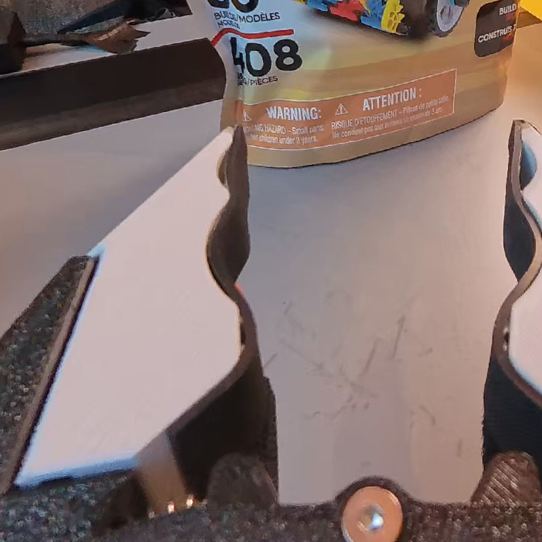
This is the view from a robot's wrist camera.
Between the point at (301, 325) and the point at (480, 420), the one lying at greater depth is the point at (301, 325).
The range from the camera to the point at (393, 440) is 20.1 cm.
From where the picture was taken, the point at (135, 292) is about 9.2 cm away.
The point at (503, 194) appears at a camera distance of 27.6 cm.
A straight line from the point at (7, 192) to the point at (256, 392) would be 31.0 cm long.
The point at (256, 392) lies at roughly 8.0 cm from the camera.
